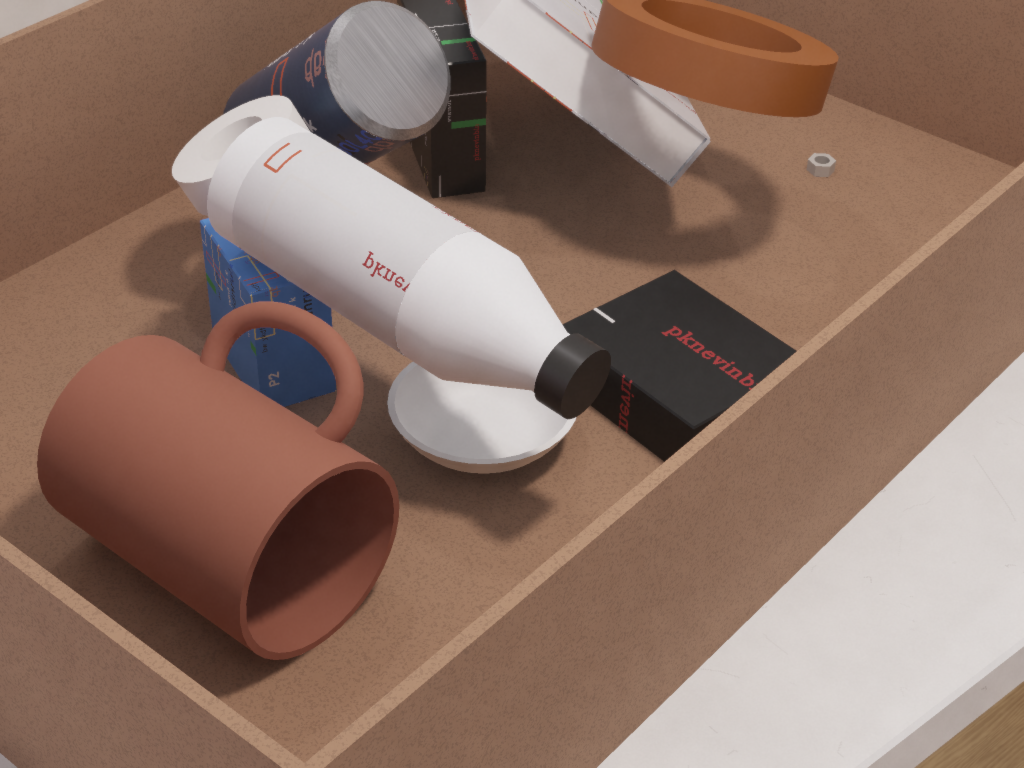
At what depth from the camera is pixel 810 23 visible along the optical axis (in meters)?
0.975

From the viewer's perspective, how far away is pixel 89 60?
0.822 metres

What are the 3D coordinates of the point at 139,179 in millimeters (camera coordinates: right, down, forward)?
(-188, -103, 880)

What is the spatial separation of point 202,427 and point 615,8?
280 millimetres

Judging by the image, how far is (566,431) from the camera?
72.5cm

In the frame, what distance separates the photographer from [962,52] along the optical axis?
3.018 ft

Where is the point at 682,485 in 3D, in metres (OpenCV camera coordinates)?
(0.056, 0.033, 0.573)

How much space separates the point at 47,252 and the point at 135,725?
387 mm

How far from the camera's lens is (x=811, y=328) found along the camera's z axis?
0.819 m

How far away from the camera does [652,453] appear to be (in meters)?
0.748

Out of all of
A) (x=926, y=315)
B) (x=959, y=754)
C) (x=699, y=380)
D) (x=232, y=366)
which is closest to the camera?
(x=926, y=315)

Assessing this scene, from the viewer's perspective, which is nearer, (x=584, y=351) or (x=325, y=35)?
(x=584, y=351)

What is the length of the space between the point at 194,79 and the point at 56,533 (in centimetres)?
27.8

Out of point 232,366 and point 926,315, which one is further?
point 232,366

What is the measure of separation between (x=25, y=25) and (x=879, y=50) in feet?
1.965

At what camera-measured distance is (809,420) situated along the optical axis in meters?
0.637

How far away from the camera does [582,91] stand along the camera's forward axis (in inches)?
32.05
